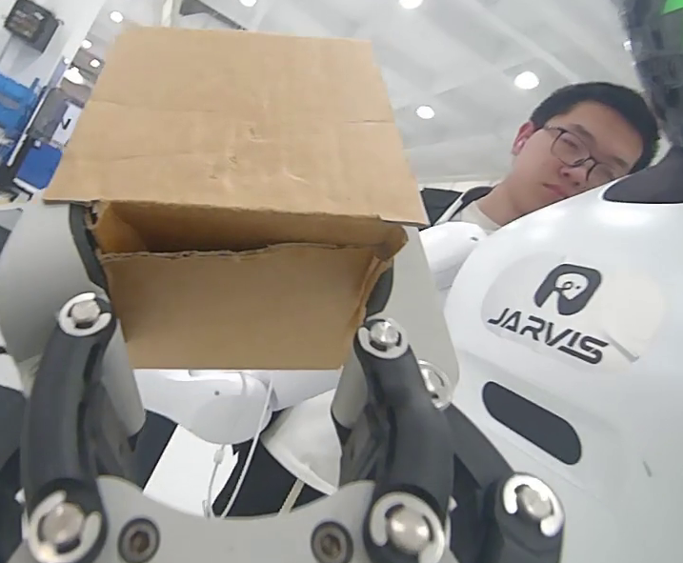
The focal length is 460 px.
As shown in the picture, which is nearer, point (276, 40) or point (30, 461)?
point (30, 461)

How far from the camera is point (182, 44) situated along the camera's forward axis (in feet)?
0.41

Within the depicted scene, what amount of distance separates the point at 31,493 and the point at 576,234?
0.31 metres

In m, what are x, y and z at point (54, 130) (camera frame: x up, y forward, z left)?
(2.285, 6.054, 4.354)

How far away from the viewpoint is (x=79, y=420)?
0.222 ft

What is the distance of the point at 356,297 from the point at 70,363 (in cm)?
7.4

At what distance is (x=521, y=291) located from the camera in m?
0.30

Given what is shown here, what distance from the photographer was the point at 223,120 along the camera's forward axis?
0.356 ft

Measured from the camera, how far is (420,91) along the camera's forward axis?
6.47 meters

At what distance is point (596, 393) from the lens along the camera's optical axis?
0.25 meters

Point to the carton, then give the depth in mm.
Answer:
(233,163), 101 mm

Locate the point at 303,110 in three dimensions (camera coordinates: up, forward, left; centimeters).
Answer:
(4.5, 11.6, 0.9)

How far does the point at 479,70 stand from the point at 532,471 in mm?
6368

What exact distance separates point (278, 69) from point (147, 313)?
7.8cm

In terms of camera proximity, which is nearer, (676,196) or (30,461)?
(30,461)

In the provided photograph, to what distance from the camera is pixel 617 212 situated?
30.1cm

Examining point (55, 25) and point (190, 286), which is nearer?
point (190, 286)

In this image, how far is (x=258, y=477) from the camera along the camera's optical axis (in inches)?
32.55
